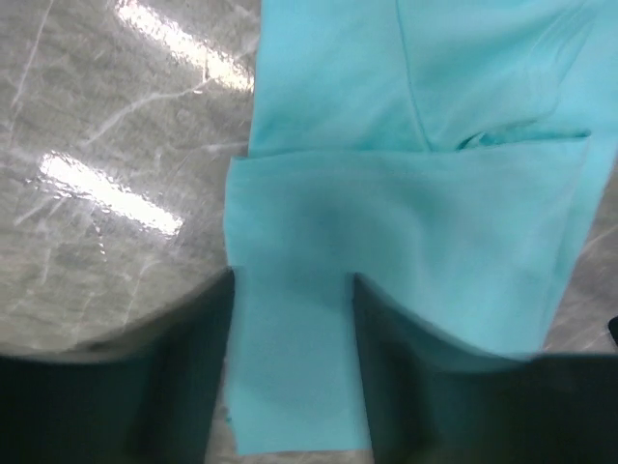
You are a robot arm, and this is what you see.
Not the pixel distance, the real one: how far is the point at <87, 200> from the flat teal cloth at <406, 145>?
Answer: 17.1 cm
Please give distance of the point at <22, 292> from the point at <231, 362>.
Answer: 12.1 cm
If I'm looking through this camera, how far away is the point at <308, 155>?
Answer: 19.6 cm
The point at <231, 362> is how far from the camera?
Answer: 22.5 cm
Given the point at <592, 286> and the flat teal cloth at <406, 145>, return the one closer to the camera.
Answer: the flat teal cloth at <406, 145>
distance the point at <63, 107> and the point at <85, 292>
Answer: 9.8 cm
